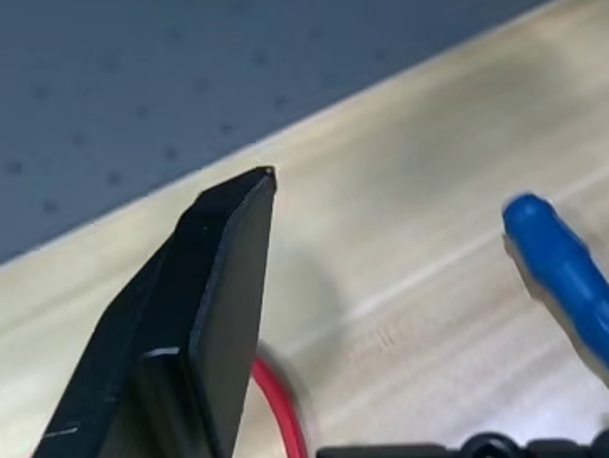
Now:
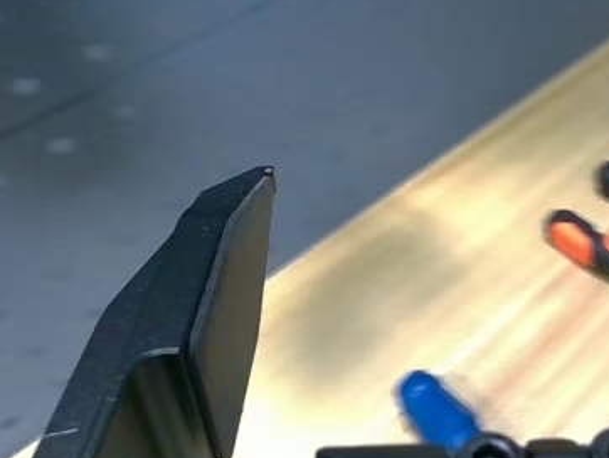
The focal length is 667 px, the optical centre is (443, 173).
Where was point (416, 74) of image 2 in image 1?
out of view
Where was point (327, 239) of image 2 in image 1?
[440, 56]
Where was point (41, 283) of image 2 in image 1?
[150, 31]
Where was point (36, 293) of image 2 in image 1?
[144, 42]
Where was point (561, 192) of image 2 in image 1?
out of view
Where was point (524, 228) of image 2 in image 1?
out of view
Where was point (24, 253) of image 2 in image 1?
out of view
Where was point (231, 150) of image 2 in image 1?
out of view
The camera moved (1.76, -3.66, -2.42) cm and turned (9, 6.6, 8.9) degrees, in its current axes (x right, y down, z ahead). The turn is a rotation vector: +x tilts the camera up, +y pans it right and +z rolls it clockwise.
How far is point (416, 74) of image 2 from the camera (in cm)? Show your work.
Match in image 1: out of view, so can't triangulate
Depth ≈ 33.5 cm
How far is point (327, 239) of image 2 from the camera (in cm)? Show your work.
Match in image 1: (440, 56)
Lens distortion: small
Corrected for the turn = (440, 56) rotated by (-9, -6.6, -8.9) degrees = (354, 169)
Shift in y = 169 - 239 = -70 px
Pixels from centre = 169 - 173 = -4 px
Depth = (focal length × move down - pixels from centre × move ahead) / shift = (667 × (-3.66) - (-4) × (-2.42)) / (-70) = (-2441.22 - 9.68) / (-70) = -2450.9 / (-70) = 35.0 cm
